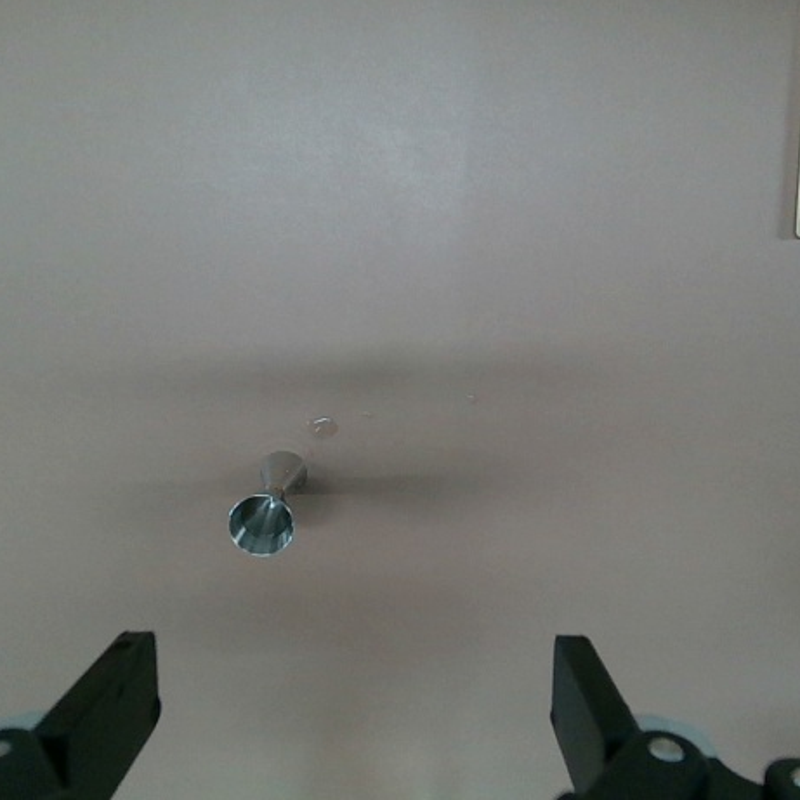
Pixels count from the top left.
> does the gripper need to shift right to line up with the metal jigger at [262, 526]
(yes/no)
no
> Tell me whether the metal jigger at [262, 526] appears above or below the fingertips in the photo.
above
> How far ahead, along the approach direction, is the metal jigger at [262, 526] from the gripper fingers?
about 33.0 centimetres
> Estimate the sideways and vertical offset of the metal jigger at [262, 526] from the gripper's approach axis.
left: 9.3 centimetres, down: 6.8 centimetres
